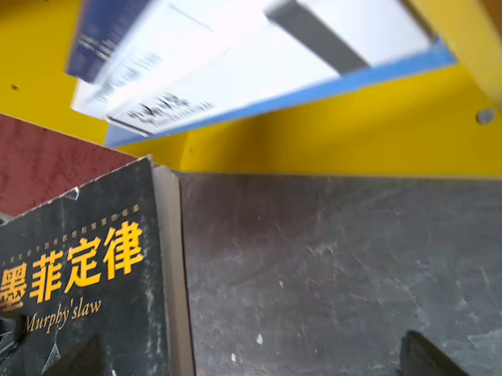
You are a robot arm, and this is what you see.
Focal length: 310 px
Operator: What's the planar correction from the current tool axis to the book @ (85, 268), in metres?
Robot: 0.093 metres left, 0.037 metres down
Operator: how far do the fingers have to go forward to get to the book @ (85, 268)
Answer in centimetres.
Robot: Approx. 7.8 centimetres
